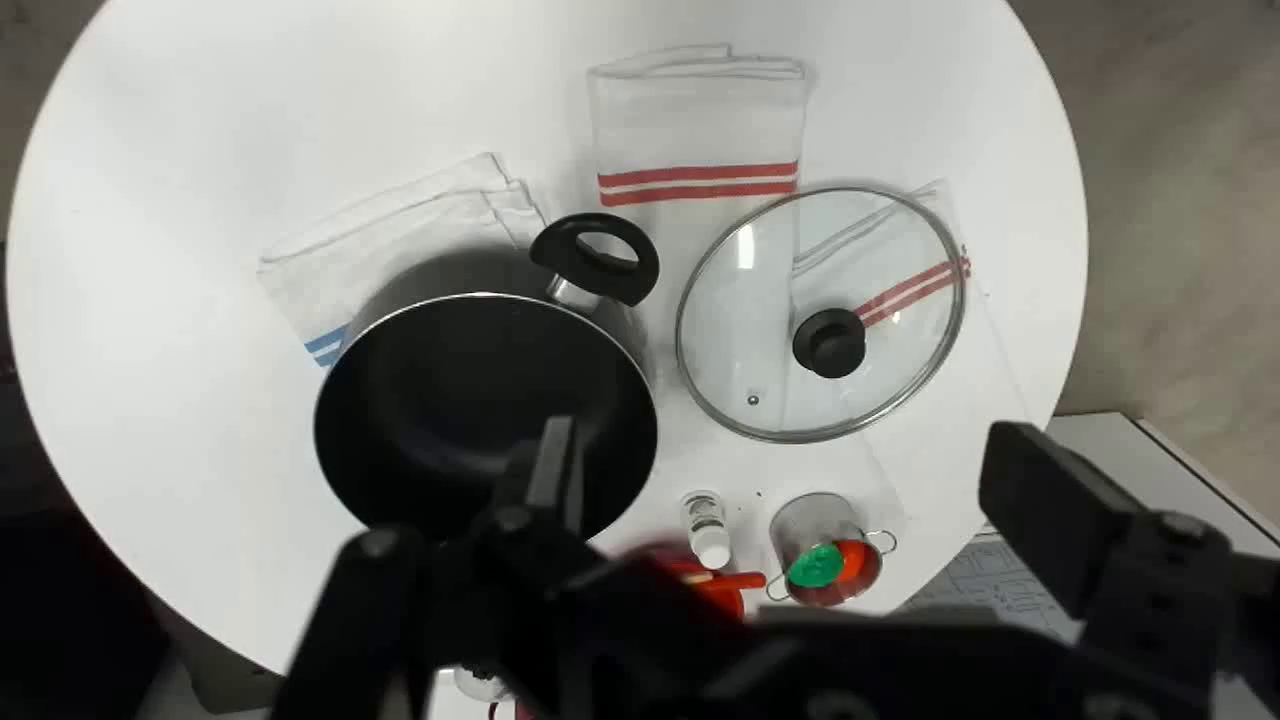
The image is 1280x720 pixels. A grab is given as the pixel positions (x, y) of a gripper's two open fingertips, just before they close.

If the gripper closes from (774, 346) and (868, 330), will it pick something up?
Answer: Yes

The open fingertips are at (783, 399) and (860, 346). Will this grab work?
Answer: No

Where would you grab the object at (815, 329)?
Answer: [[783, 359], [865, 306]]

